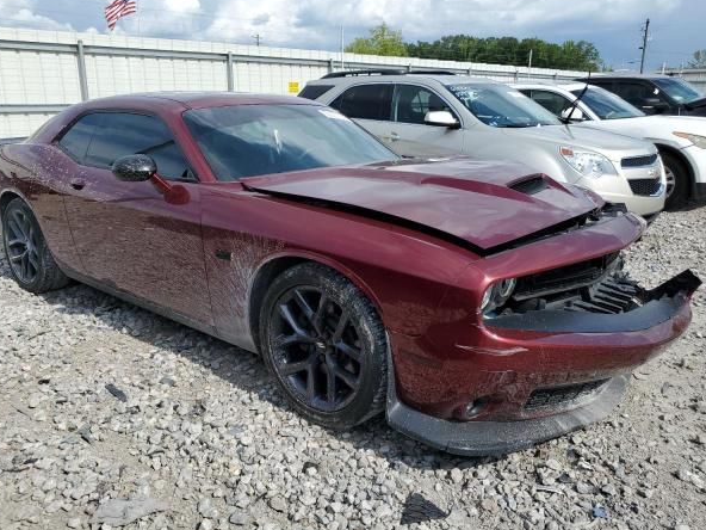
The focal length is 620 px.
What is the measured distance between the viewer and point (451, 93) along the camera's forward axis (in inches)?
268

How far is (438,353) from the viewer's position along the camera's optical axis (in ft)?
7.85

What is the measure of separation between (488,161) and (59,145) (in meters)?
3.07

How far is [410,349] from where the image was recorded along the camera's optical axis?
246cm

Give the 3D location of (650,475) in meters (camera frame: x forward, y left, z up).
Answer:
(2.56, -1.23, -0.87)

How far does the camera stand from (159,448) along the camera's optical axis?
2.78 meters

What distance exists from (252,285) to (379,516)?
126 centimetres

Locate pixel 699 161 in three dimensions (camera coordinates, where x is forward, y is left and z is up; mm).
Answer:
(7846, -4371, 1301)

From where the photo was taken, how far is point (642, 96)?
10.6 meters

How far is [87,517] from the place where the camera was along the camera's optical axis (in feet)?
7.68

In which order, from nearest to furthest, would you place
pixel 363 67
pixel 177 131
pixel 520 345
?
pixel 520 345, pixel 177 131, pixel 363 67

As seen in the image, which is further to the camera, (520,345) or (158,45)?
(158,45)

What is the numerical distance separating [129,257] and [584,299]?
2622mm

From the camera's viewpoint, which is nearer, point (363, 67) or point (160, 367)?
point (160, 367)

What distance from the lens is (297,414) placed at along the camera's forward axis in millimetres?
3006

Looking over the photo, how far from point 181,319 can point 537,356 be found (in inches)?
82.2

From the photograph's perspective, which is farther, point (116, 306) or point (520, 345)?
point (116, 306)

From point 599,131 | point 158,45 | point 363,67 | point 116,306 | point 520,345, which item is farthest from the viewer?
point 363,67

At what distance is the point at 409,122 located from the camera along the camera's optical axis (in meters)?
7.03

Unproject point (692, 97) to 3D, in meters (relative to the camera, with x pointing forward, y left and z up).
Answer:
(10.60, -5.78, 2.86)

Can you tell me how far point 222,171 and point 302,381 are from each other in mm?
1218

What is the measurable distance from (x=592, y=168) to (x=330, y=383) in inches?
173

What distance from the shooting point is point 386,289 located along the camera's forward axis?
2466mm
